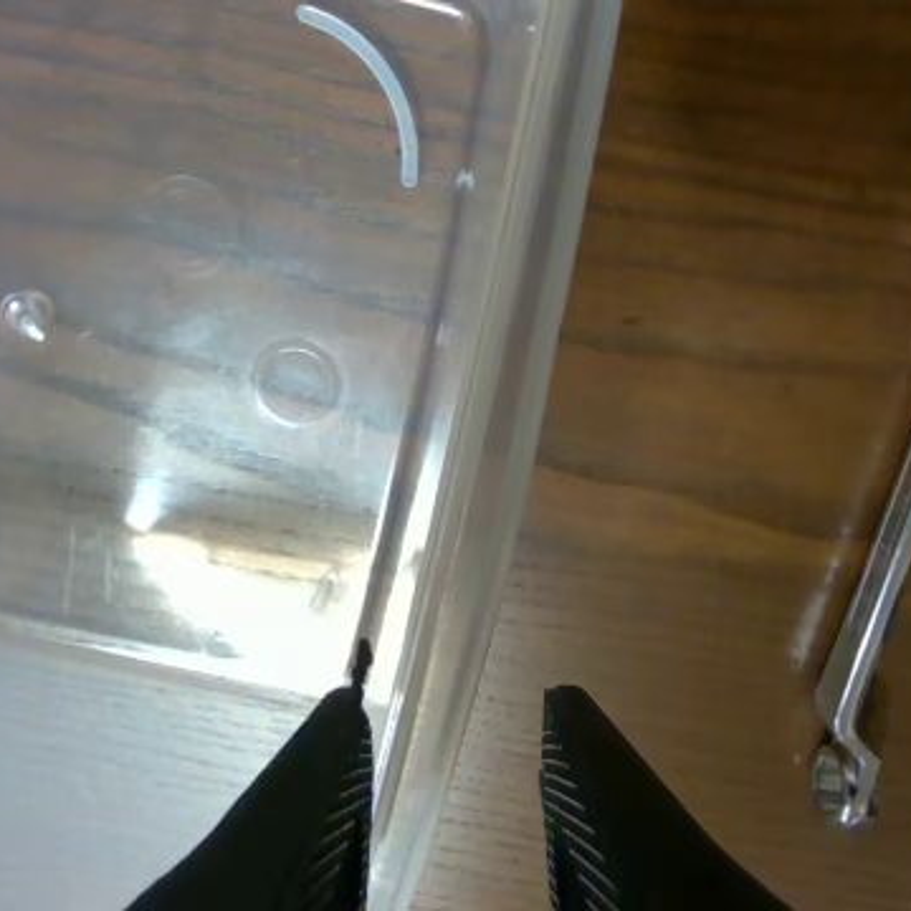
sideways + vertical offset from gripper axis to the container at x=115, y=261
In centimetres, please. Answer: Shift 7.3 centimetres left and 3.5 centimetres up.
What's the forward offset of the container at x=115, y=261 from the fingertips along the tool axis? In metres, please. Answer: The container at x=115, y=261 is 0.104 metres ahead.
